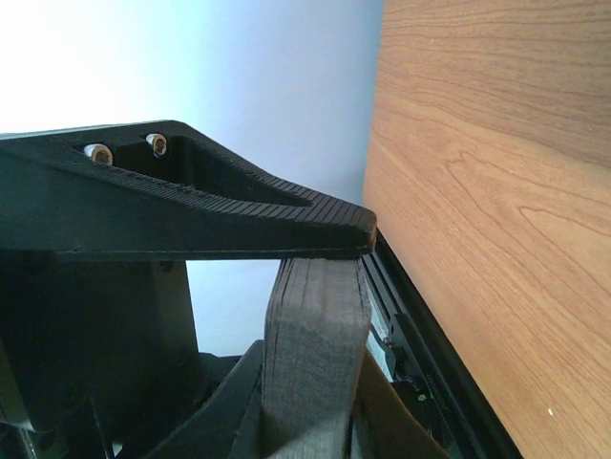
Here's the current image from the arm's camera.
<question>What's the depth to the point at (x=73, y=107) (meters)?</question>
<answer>I'd say 0.452 metres.</answer>
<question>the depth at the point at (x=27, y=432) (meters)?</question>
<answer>Its depth is about 0.100 metres.</answer>
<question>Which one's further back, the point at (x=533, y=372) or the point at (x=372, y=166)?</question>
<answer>That's the point at (x=372, y=166).</answer>
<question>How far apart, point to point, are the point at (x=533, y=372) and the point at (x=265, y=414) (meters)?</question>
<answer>That's roughly 0.183 metres.</answer>
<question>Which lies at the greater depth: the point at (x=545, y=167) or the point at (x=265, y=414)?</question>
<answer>The point at (x=545, y=167) is farther.</answer>
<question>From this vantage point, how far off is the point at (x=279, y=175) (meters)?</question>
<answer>It's about 0.517 metres away.</answer>
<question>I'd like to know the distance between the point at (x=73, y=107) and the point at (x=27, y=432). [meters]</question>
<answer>It comes to 0.456 metres.</answer>
